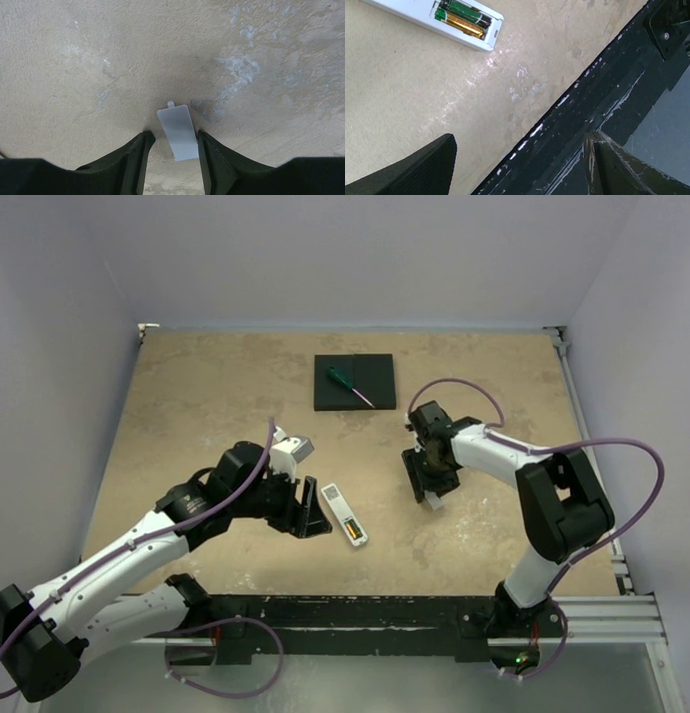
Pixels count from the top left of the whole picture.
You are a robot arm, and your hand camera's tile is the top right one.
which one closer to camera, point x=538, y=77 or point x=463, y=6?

point x=463, y=6

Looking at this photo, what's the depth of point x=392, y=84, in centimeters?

26.2

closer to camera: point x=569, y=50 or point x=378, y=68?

point x=378, y=68

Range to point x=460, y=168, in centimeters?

30.0

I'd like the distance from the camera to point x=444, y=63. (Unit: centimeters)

28.1

